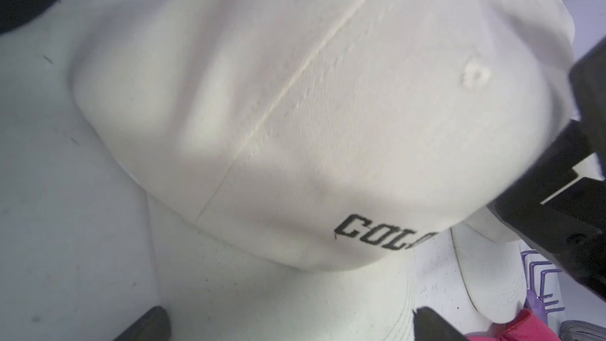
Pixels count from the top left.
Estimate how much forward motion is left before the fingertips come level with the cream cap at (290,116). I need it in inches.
around 0.4 inches
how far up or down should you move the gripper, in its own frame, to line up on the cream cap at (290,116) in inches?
up by 2.8 inches
